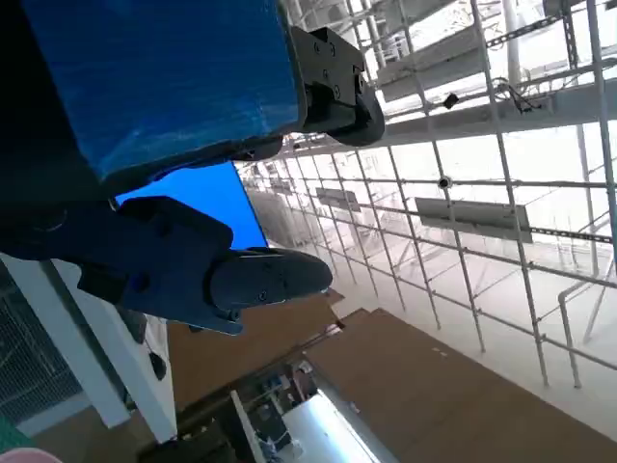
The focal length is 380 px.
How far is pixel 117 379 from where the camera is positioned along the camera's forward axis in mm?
924

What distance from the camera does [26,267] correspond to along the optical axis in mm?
824

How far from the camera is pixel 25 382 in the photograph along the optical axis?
95.8 centimetres

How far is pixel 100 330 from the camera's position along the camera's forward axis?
34.31 inches

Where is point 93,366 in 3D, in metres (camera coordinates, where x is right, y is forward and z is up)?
(-0.503, 0.883, -0.311)

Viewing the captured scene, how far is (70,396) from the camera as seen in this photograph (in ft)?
3.22

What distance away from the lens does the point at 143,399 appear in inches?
35.52

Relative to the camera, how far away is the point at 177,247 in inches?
3.54

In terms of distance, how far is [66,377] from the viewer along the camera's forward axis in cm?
97.9

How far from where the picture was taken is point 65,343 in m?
0.86
